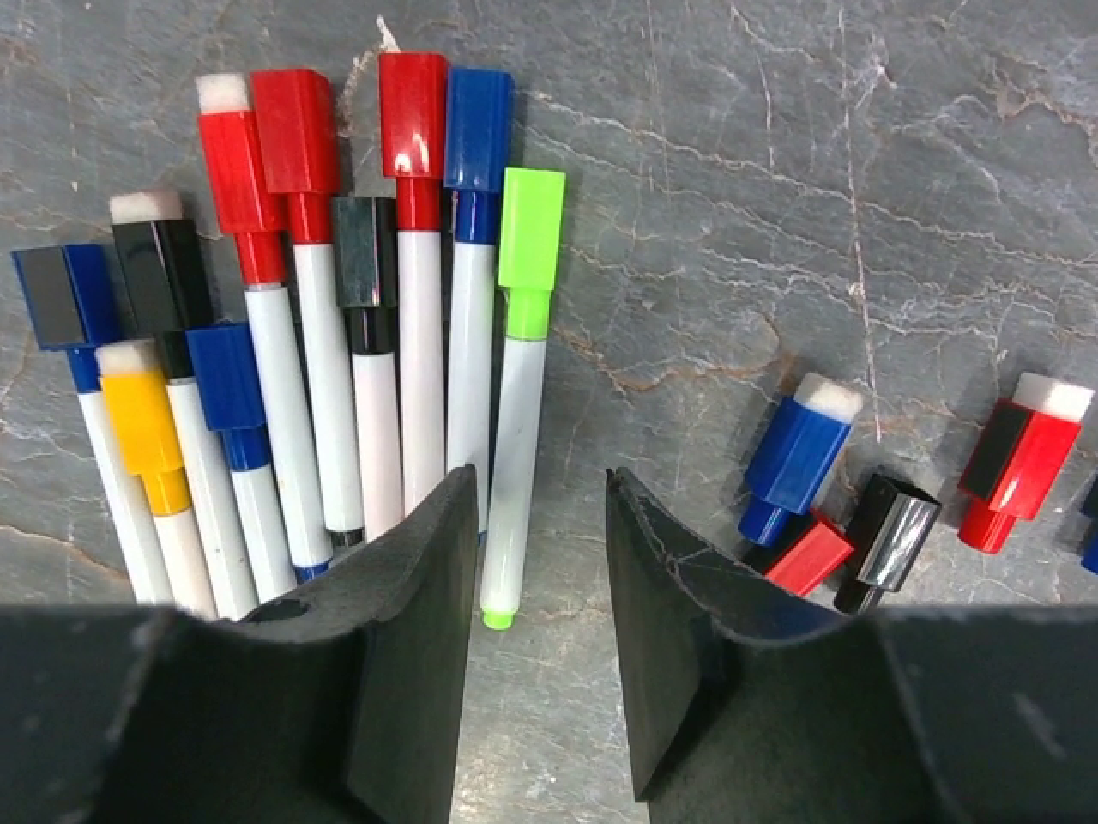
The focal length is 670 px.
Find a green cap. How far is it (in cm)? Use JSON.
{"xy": [532, 189], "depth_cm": 13.3}
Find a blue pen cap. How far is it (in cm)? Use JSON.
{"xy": [223, 352], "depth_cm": 14.8}
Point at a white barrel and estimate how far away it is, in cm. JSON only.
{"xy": [268, 304], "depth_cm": 14.6}
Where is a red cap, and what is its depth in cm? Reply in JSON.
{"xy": [295, 107], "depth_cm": 13.1}
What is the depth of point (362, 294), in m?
0.14
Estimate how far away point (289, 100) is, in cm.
13.1
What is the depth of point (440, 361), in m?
0.15
